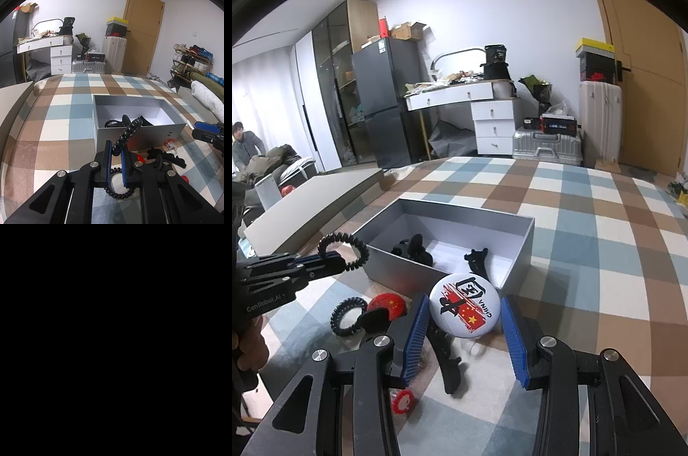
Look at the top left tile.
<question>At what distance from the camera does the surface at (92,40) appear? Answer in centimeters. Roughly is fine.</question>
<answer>About 163 centimeters.</answer>
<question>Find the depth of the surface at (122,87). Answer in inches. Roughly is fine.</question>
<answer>The camera is 17 inches from the surface at (122,87).</answer>
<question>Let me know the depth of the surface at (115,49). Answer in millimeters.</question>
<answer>1457 millimeters from the camera.</answer>
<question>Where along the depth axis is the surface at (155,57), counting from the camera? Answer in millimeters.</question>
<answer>The camera is 2125 millimeters from the surface at (155,57).</answer>
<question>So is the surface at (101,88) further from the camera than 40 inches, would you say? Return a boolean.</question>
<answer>False</answer>
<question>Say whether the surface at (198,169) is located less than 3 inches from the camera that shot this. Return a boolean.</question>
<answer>False</answer>
